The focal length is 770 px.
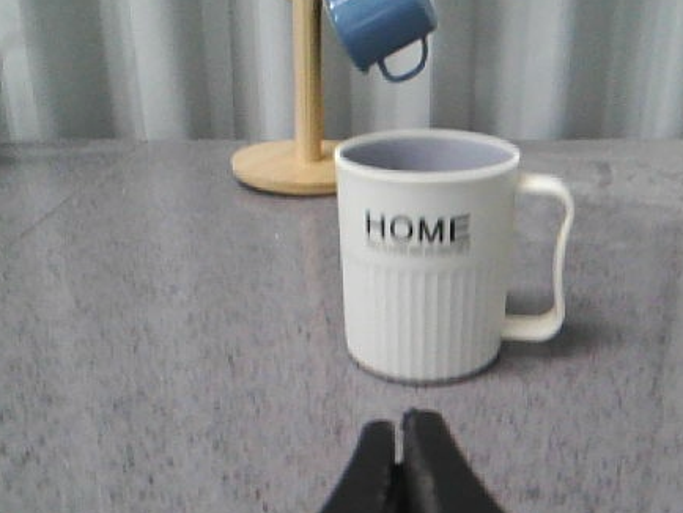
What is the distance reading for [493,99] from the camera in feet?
2.590

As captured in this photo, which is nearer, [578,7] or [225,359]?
[225,359]

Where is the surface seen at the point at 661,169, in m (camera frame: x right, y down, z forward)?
(0.278, -0.076, 0.659)

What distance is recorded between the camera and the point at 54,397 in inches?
13.52

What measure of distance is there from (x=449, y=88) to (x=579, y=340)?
0.457m

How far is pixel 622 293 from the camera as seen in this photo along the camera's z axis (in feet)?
1.404

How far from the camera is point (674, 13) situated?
0.732 meters

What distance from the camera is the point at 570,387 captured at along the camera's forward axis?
339 mm

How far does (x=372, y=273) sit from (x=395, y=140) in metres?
0.076

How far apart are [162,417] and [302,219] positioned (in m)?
0.252

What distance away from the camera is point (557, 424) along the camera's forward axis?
31.3cm

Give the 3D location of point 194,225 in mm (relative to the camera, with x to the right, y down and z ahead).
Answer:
(-102, -21, 547)

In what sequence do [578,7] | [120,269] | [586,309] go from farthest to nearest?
[578,7] > [120,269] > [586,309]

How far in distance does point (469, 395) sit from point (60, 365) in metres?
0.188

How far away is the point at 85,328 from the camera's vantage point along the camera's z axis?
0.404 meters

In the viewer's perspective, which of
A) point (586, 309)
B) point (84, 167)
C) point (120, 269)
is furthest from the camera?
point (84, 167)

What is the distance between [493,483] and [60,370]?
20.4cm

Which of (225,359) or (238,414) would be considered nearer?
(238,414)

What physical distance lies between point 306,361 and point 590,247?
0.224 meters

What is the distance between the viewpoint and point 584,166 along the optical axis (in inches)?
26.56

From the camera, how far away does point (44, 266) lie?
482mm

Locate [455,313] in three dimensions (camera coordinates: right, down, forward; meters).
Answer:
(0.050, 0.025, 0.334)

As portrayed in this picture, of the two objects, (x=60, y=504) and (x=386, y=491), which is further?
(x=60, y=504)
